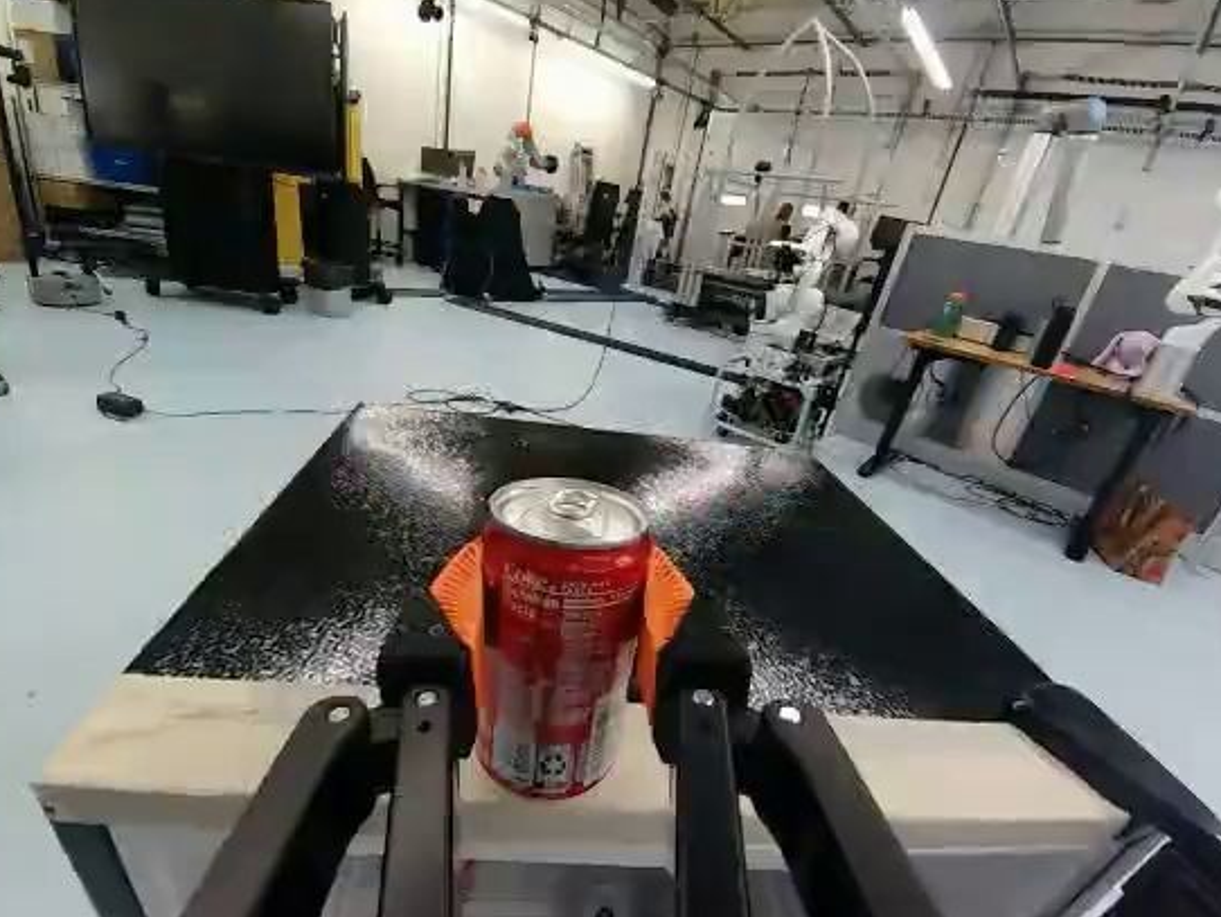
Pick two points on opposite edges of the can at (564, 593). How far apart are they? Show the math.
Physical span: about 11.6 cm
Edges: (557, 797), (568, 479)
Span in pixels = sqrt((568 - 557)^2 + (797 - 479)^2) = 318 px
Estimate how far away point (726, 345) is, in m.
5.253
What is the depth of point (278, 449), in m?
2.055
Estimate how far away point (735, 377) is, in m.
3.120
